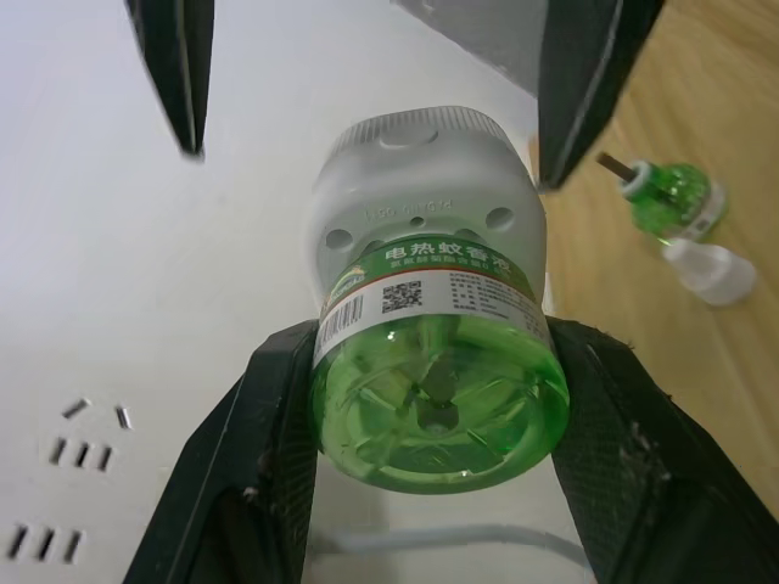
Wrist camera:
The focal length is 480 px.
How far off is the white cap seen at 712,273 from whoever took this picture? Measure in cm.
24.2 centimetres.
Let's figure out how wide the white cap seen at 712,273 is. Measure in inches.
1.0 inches.
